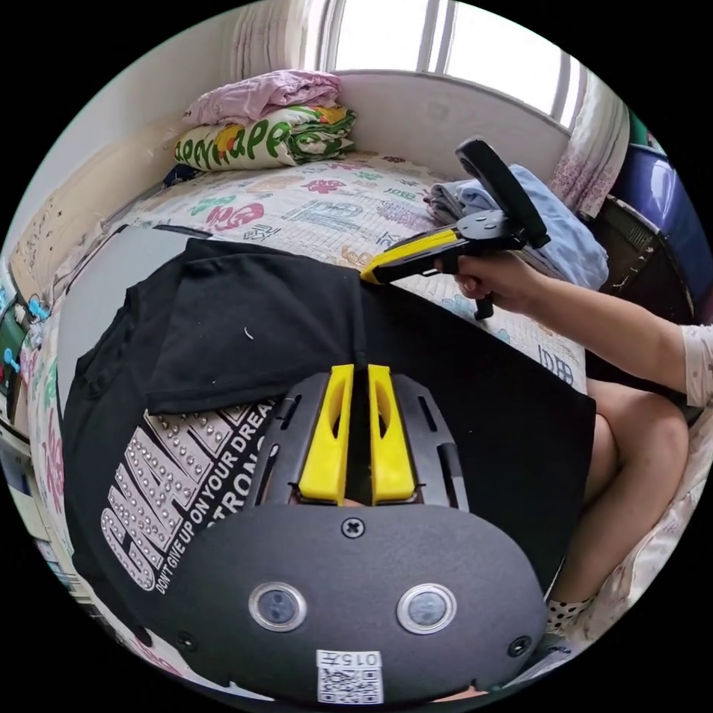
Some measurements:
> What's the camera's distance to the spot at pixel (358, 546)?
approximately 4.0 centimetres
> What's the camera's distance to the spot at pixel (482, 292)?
approximately 19.0 centimetres
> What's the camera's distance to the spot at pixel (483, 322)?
approximately 24.7 centimetres
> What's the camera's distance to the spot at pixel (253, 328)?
approximately 19.7 centimetres
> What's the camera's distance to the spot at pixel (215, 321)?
approximately 19.8 centimetres
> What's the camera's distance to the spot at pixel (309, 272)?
approximately 23.9 centimetres
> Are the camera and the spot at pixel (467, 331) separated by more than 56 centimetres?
no
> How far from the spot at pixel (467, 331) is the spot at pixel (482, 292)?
approximately 5.6 centimetres
